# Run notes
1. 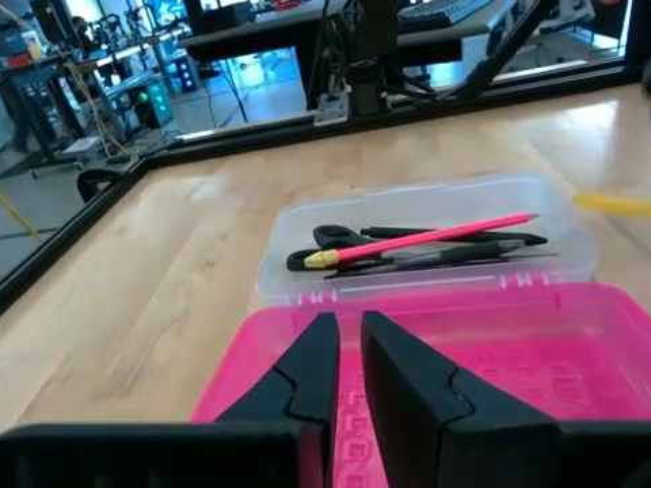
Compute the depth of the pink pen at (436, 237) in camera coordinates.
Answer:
35.0 cm
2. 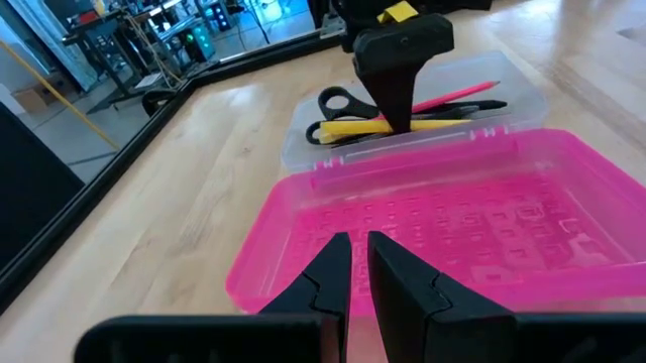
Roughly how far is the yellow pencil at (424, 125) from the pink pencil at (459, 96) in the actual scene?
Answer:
5.8 cm
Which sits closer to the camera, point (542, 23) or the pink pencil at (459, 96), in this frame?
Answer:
the pink pencil at (459, 96)
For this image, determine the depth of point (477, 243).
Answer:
21.1 cm
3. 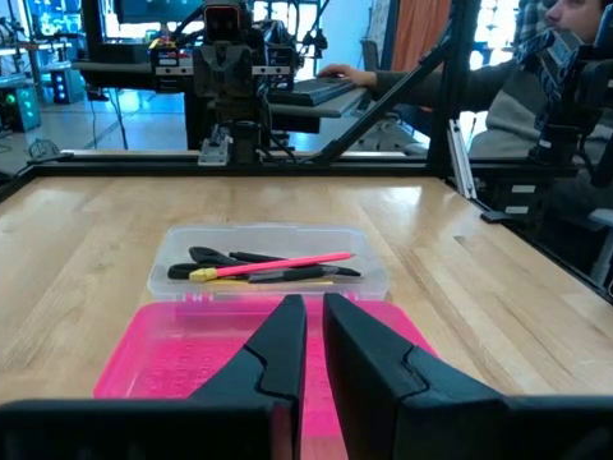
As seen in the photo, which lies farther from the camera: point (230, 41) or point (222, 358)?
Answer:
point (230, 41)
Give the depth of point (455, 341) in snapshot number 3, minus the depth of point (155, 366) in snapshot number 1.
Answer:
6.2 cm
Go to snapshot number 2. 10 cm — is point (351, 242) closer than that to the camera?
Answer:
no
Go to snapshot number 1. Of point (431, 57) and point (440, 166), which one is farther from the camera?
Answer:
point (431, 57)
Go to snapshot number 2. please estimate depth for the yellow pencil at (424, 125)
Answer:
29.3 cm
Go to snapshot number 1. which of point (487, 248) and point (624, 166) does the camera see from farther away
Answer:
point (624, 166)
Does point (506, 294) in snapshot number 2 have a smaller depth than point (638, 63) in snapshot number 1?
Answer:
yes
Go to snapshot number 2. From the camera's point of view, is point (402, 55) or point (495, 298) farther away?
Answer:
point (402, 55)
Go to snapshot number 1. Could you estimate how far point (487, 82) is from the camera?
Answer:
64.3 cm
